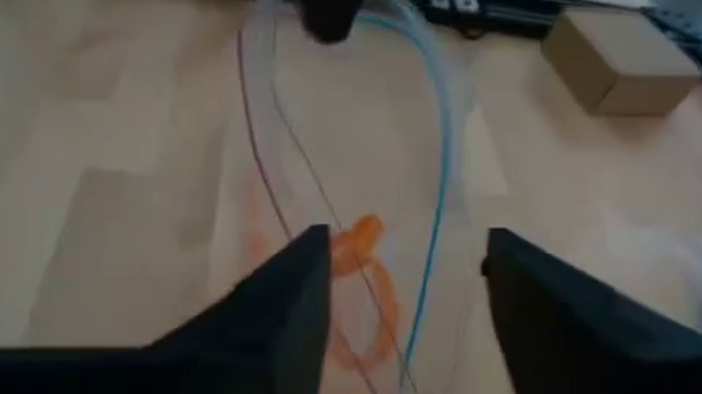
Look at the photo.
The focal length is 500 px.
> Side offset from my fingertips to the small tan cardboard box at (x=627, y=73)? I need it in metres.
0.233 m to the right
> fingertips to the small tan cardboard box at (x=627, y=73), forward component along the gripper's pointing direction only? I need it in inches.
around 13.9 in
